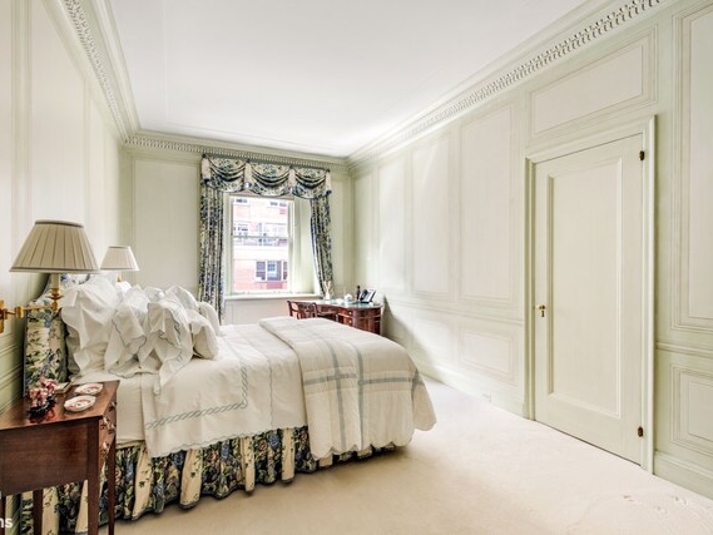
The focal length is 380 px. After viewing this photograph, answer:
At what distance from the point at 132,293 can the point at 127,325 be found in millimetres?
613

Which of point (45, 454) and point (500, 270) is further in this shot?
point (500, 270)

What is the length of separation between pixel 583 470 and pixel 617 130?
224 centimetres

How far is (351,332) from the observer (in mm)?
2975

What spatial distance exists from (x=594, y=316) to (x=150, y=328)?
2.93m

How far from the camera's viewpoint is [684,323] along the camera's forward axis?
2219 millimetres

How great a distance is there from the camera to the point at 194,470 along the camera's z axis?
2.02 m

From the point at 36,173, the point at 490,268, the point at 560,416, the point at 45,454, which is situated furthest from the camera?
the point at 490,268

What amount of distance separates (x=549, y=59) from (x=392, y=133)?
7.23 feet

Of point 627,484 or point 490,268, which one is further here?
point 490,268

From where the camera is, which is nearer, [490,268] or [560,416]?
[560,416]

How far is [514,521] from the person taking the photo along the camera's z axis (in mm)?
1907

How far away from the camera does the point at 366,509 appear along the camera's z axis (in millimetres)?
2008

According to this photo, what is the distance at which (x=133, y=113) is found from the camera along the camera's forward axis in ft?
13.8

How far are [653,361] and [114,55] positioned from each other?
452 centimetres

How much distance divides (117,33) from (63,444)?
289 centimetres

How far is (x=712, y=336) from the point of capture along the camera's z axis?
6.90ft

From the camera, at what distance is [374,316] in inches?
198

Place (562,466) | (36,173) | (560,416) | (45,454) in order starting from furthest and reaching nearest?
(560,416)
(562,466)
(36,173)
(45,454)

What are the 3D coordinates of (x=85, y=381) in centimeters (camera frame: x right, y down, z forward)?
(-133, 56, 186)

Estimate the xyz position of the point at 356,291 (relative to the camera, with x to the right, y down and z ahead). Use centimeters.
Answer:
(0, 37, 595)

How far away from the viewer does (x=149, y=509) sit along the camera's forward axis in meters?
1.96

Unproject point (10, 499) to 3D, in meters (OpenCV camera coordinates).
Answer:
(-1.49, 1.00, 1.63)
